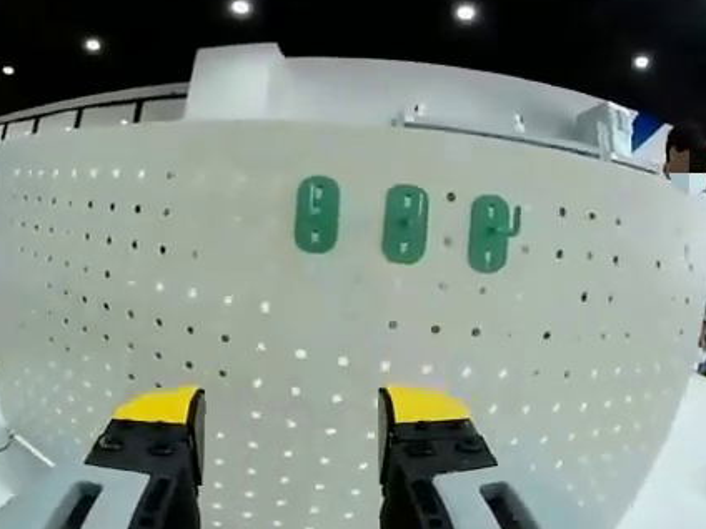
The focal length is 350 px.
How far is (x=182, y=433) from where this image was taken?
2.93 inches

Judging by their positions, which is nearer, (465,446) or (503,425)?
(465,446)

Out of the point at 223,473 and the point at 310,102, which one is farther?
the point at 310,102

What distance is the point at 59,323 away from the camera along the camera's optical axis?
0.224 metres

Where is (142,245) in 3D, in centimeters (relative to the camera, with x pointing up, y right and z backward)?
(1.1, -14.5, -21.3)

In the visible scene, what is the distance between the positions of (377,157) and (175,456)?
0.180m

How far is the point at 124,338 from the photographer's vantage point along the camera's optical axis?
219 mm

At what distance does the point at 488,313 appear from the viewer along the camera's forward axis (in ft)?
0.661

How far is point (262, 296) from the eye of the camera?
209 mm

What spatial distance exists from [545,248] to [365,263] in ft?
0.374

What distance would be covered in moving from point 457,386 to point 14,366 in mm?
423

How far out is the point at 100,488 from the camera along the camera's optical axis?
46mm

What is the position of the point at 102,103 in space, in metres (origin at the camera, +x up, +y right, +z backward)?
(1.931, -2.994, -3.145)

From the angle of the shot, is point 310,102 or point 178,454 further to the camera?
point 310,102

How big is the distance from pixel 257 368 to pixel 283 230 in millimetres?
90

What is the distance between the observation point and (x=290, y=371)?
0.693ft

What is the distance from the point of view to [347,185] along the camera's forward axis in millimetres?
201
